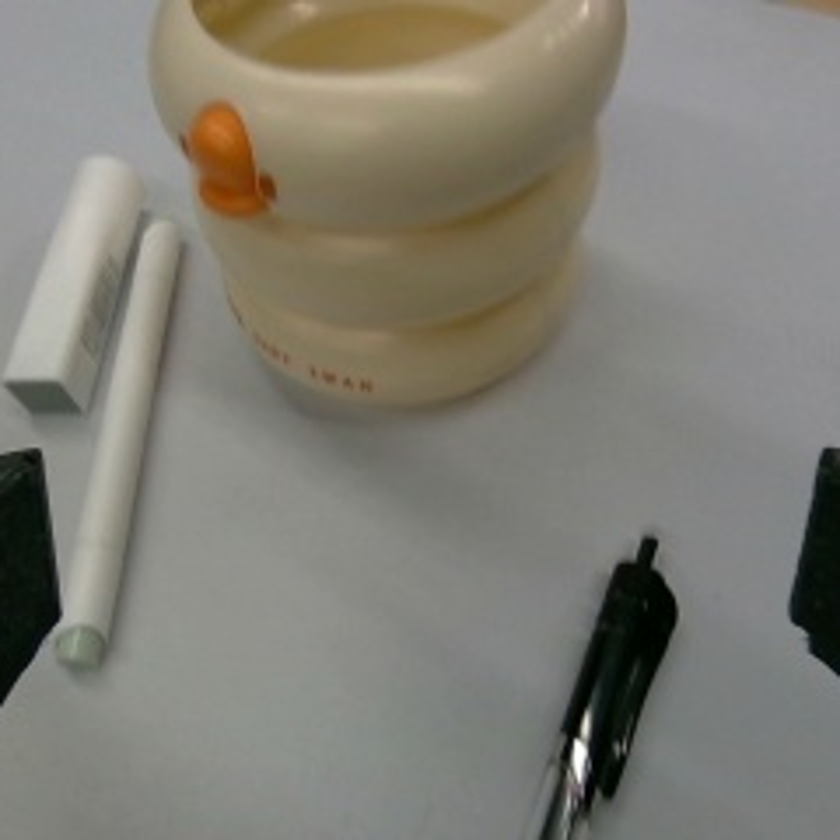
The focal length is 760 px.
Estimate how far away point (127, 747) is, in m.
0.174
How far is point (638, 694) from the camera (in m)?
0.165
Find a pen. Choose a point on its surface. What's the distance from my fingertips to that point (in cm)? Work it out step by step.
Where the fingertips would meet: pixel (411, 478), depth ~ 11.2 cm
Pen: pixel (638, 607), depth ~ 17.0 cm
Ahead = object depth - fingertip depth = 17.0 - 11.2 = 5.8 cm
Right of the fingertips ~ 5.6 cm
Down from the fingertips ~ 3.3 cm
Distance = sqrt(ahead**2 + right**2 + down**2) = sqrt(5.8**2 + 5.6**2 + 3.3**2) = 8.7 cm
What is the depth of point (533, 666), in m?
0.174
